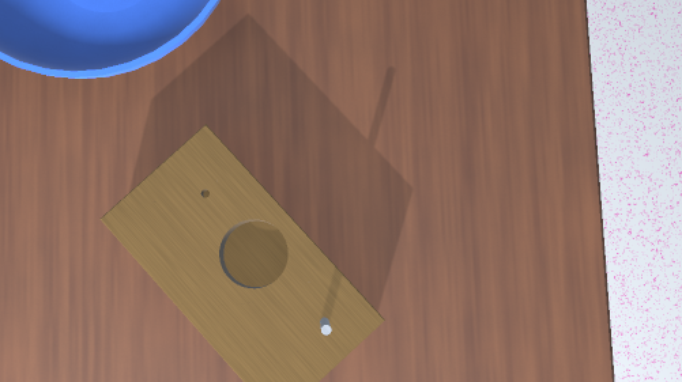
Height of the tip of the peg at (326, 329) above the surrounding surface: 0.037m
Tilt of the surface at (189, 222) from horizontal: 0°
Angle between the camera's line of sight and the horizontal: 84°
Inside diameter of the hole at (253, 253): 0.032m
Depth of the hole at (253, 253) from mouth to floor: 0.017m
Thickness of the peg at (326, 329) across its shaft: 0.004m
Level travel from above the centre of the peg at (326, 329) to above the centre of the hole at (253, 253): 0.045m
